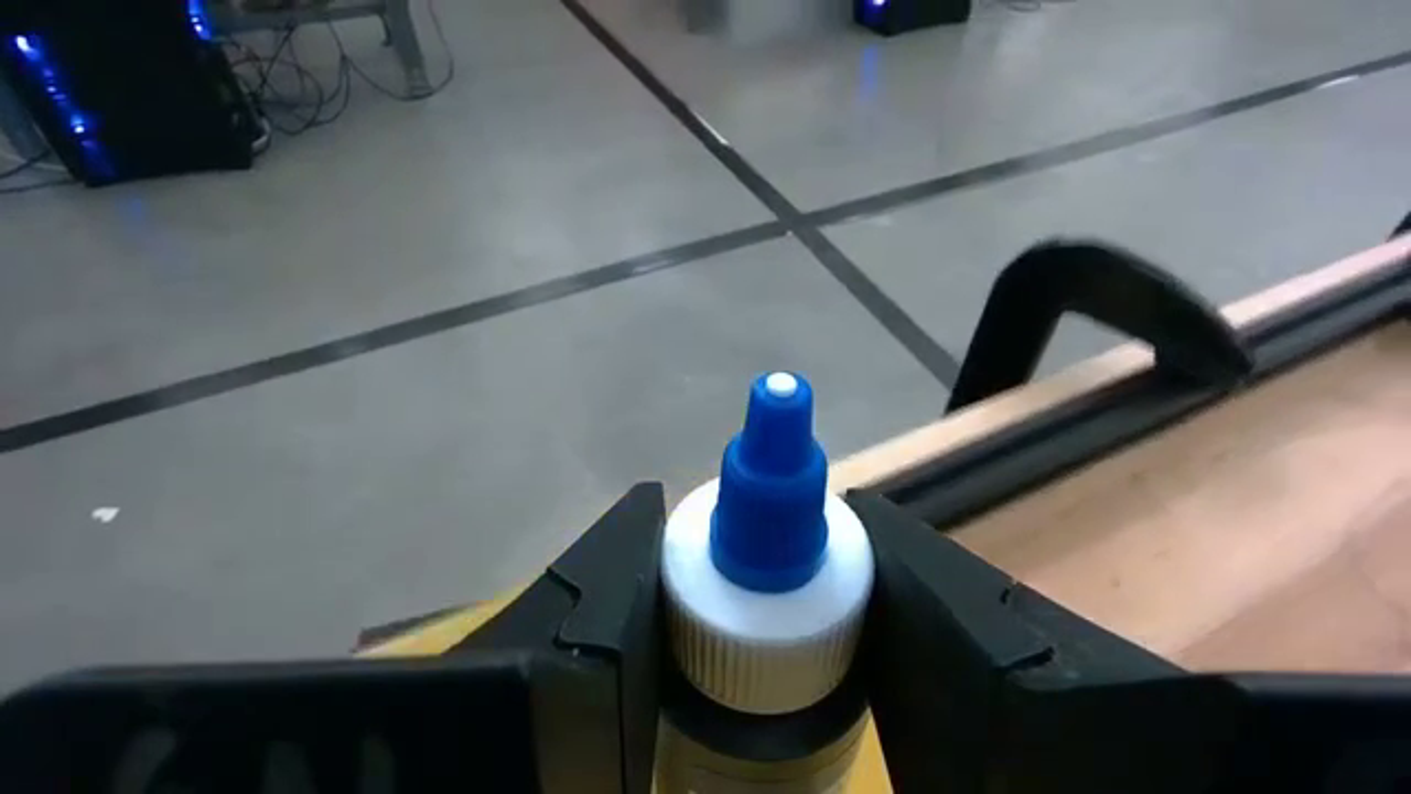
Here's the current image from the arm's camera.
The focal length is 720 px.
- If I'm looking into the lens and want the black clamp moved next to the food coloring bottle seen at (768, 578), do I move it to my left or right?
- right
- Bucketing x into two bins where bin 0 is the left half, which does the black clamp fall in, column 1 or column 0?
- column 1
